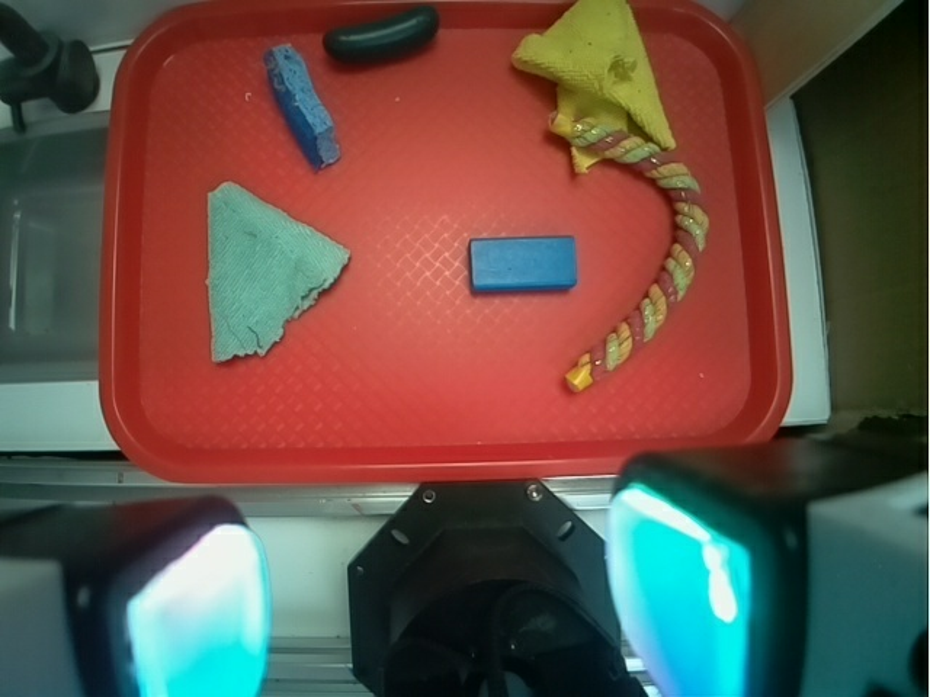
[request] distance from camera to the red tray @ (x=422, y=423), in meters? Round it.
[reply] The camera is separated from the red tray @ (x=422, y=423) by 0.29 meters.
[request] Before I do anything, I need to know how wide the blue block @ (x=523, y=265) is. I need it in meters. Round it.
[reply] To grasp the blue block @ (x=523, y=265), the gripper must open about 0.03 meters.
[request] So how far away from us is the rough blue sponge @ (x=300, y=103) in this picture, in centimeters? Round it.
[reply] The range from the camera to the rough blue sponge @ (x=300, y=103) is 27 centimeters.
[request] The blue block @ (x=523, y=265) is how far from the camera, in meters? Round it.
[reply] The blue block @ (x=523, y=265) sits 0.28 meters from the camera.
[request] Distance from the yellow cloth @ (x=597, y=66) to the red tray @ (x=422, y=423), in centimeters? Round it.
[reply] The real-world distance between the red tray @ (x=422, y=423) and the yellow cloth @ (x=597, y=66) is approximately 23 centimeters.
